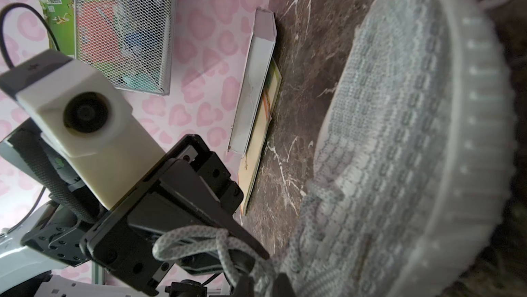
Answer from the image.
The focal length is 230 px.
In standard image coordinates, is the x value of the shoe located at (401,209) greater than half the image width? yes
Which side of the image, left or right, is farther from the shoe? left
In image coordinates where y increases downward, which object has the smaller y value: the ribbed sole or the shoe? the shoe
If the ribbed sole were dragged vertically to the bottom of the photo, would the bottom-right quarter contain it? yes
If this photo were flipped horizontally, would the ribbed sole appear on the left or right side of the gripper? left
